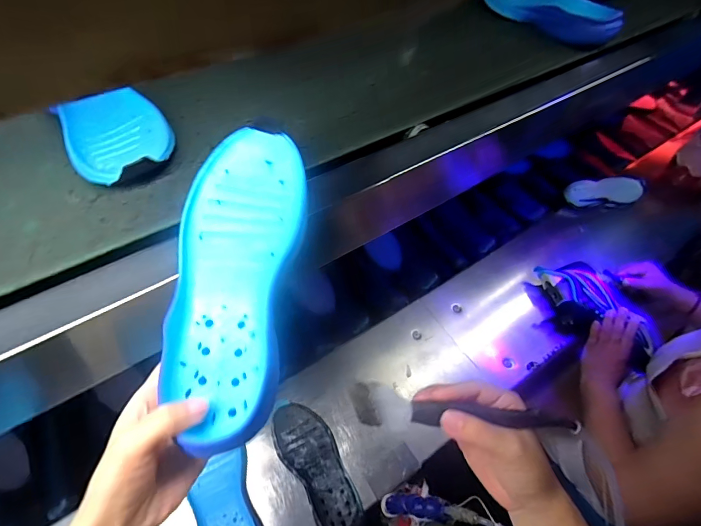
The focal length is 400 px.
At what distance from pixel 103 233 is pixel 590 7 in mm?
715

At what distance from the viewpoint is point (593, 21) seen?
584 millimetres

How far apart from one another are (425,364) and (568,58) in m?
0.531

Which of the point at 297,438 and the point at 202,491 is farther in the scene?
the point at 297,438

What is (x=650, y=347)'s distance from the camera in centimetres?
71.6

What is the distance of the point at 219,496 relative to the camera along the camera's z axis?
55.7 cm

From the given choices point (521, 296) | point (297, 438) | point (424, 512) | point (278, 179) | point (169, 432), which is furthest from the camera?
point (521, 296)

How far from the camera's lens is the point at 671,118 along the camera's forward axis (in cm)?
143.9

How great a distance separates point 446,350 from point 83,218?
60.1cm

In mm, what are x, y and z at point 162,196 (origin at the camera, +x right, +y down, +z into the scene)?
(-179, -64, 377)

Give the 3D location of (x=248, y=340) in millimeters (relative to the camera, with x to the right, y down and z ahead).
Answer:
(-76, 58, 293)

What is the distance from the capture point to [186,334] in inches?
11.36

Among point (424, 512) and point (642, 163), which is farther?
point (642, 163)

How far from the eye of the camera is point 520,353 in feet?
2.501

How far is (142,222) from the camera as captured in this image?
360mm

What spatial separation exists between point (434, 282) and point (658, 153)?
839 millimetres

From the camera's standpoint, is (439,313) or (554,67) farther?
(439,313)

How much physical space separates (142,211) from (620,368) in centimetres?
81.0

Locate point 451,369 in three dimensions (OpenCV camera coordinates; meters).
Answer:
(0.182, 0.192, 0.714)

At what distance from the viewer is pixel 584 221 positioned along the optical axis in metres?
1.007

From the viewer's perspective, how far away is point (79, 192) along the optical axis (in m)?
0.371

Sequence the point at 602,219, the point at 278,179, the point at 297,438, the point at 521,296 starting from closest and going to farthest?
the point at 278,179, the point at 297,438, the point at 521,296, the point at 602,219

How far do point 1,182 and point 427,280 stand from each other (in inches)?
28.64
